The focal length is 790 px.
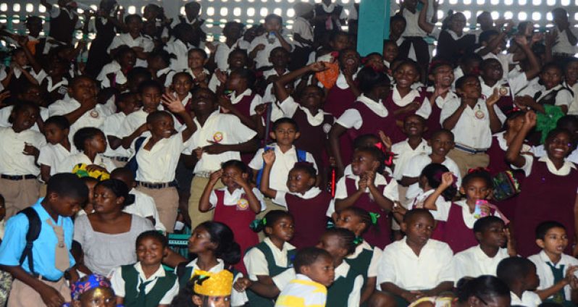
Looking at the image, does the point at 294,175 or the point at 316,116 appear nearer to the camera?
the point at 294,175

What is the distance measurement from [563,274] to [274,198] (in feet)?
7.92

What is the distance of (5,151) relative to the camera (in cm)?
777

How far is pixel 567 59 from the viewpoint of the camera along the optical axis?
973 centimetres

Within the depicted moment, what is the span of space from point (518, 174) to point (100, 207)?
3.78 metres

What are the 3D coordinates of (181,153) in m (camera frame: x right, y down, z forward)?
(-1.02, 0.00, 7.51)

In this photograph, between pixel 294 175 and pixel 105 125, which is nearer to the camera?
pixel 294 175

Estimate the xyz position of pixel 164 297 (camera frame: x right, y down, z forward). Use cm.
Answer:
(-85, 99, 546)

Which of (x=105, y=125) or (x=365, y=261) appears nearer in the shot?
(x=365, y=261)

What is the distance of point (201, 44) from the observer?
12.5m

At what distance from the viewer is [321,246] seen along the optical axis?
564 centimetres

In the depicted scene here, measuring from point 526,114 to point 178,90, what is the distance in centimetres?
375

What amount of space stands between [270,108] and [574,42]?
5.62 metres

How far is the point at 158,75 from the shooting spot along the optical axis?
10383 millimetres

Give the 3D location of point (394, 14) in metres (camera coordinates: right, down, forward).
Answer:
(1.56, -2.05, 11.73)

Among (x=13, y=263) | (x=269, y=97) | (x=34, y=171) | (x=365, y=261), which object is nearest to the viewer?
(x=13, y=263)

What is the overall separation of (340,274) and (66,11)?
8327 millimetres

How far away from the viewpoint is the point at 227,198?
6.72 meters

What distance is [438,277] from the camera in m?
5.95

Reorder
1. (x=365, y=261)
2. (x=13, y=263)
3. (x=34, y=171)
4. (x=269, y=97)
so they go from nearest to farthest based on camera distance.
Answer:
(x=13, y=263)
(x=365, y=261)
(x=34, y=171)
(x=269, y=97)

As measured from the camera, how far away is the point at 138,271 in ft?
18.0

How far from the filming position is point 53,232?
5.26 m

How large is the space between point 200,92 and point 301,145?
1.13m
